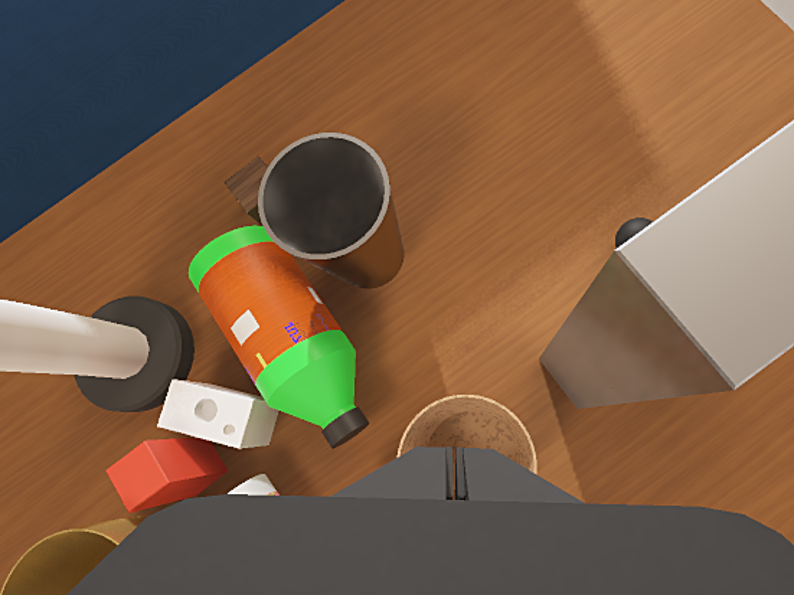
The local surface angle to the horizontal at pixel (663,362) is 90°.
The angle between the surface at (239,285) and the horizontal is 1°.
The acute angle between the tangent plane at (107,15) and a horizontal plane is 90°.
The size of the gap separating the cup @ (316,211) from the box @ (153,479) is 6 in.
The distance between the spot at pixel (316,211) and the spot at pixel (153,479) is 8 in.
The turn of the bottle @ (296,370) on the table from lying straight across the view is 55°.
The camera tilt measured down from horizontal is 73°.
